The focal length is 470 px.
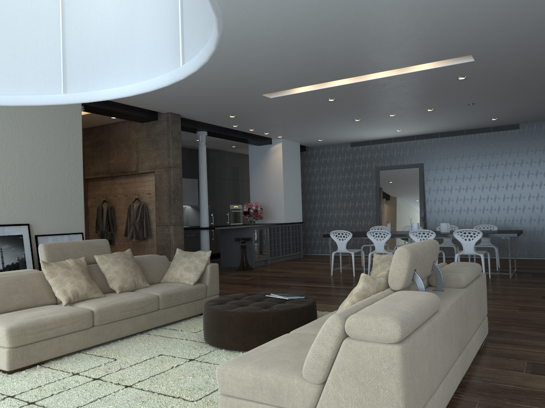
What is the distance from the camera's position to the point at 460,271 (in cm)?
345

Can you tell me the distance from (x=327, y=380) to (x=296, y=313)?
1837mm

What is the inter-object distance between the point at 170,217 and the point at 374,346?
6.58 metres

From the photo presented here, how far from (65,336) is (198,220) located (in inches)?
355

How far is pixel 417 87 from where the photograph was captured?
7.09 metres

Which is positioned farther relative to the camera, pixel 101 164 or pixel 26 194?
pixel 101 164

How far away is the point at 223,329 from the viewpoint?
3963mm

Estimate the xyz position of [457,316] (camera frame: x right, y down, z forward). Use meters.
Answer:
(1.17, 0.72, 2.98)

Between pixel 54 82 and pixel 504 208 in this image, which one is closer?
pixel 54 82

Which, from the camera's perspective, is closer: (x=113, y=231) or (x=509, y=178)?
(x=113, y=231)

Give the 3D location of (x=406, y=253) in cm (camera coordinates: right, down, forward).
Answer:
(77, 29, 273)

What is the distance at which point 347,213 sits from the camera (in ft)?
41.3

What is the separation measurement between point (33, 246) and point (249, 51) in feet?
12.0

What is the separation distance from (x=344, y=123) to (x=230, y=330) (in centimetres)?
672

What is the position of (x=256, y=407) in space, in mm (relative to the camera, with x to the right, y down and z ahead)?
(-81, 1013, 2349)

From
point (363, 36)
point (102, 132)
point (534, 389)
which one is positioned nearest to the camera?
point (534, 389)

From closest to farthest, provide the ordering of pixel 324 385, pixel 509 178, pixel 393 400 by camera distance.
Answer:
pixel 393 400
pixel 324 385
pixel 509 178

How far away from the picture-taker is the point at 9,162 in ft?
19.0

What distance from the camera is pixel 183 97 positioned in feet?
23.8

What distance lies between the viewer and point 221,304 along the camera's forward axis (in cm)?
435

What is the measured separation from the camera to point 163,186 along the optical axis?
829 centimetres

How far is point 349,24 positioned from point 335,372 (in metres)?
3.58

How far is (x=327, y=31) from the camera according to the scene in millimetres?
4792
